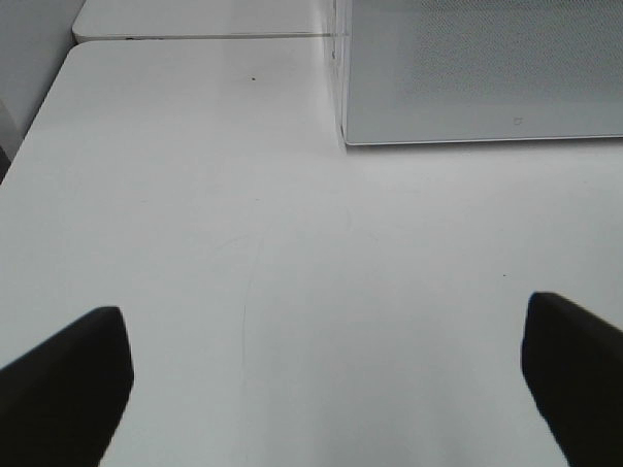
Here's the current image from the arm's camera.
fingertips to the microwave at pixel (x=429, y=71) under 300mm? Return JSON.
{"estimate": false}

